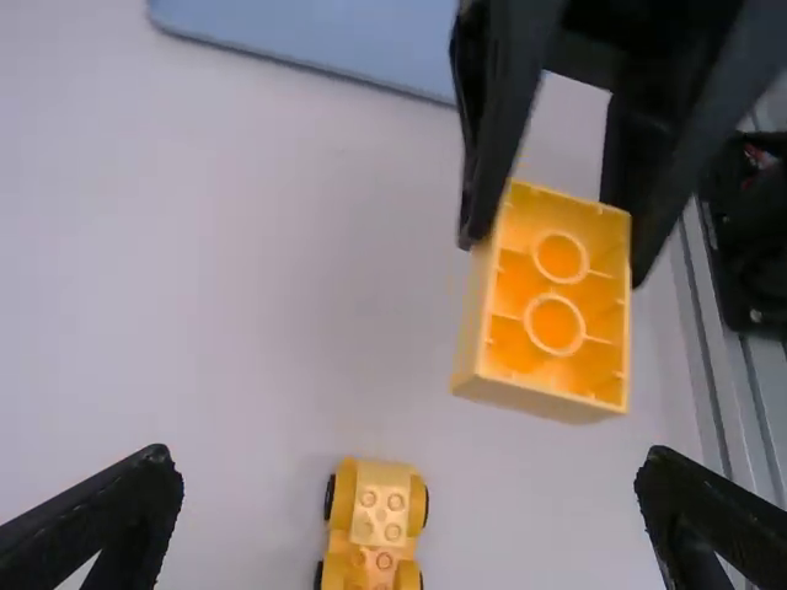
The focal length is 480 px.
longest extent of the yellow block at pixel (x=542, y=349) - 2 in
